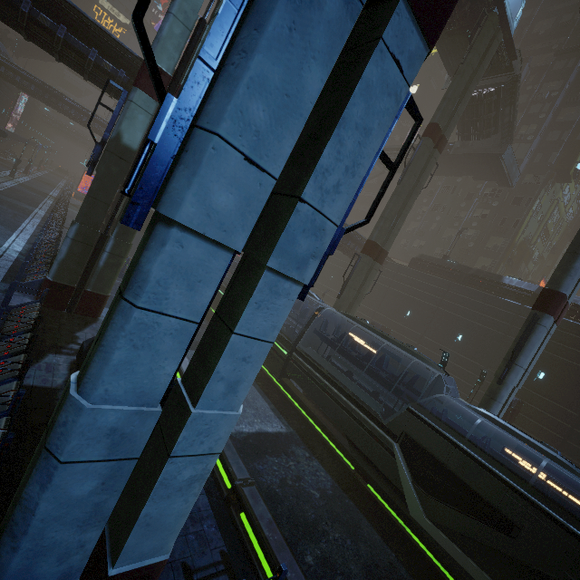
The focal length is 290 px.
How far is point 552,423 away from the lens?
67.6 feet

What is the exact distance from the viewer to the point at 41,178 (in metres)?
50.6

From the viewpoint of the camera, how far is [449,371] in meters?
26.2

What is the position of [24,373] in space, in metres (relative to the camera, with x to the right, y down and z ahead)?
(-5.75, 1.81, 6.27)

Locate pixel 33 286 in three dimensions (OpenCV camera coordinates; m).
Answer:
(-10.48, -0.13, 11.88)

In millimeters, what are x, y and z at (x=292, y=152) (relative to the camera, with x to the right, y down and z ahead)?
(30, -1840, 3887)

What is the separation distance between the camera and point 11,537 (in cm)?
304

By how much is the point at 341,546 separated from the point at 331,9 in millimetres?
12354

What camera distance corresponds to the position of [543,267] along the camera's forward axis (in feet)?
163

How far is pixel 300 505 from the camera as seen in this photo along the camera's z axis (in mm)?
9734

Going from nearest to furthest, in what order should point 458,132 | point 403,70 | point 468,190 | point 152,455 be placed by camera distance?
1. point 403,70
2. point 152,455
3. point 458,132
4. point 468,190

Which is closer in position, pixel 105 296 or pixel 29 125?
pixel 105 296

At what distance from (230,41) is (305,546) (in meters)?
11.3

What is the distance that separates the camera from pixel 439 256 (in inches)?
1654

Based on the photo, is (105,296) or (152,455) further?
(105,296)

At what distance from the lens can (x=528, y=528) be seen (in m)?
7.80

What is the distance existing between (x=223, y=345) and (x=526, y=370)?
1560cm

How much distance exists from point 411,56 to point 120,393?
5245 mm

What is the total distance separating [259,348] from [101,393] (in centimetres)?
182

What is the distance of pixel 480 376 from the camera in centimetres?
2047

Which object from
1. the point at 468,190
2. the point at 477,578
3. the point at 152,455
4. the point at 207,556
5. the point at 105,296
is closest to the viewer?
the point at 152,455

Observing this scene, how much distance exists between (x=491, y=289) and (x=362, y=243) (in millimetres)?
12489

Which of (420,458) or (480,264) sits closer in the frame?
(420,458)
